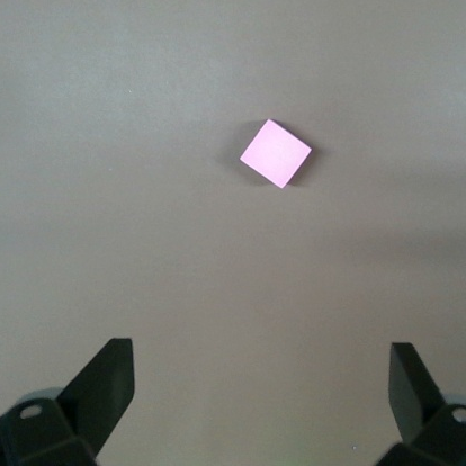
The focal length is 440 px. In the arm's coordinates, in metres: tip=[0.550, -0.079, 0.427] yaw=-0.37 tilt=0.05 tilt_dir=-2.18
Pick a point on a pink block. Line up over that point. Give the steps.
Pink block: at (277, 153)
Going straight down, the gripper lands at: (286, 202)
Gap right in the image: about -0.008 m
Gap up in the image: about 0.068 m
Image right, in the arm's axes = (cos(yaw), sin(yaw)) = (cos(-0.37), sin(-0.37)) = (0.932, -0.362)
Image up, in the arm's axes = (-sin(yaw), cos(yaw)) = (0.362, 0.932)
Move = gap right * image right + gap up * image up = -0.008 * (0.932, -0.362) + 0.068 * (0.362, 0.932) = (0.017, 0.066) m
Goal = tip + move = (0.550, -0.079) + (0.017, 0.066) = (0.567, -0.013) m
Length of the move = sqrt(0.017^2 + 0.066^2) = 0.068 m
Lined up to begin with (within 0.02 m)? 0.068 >= 0.02, so no
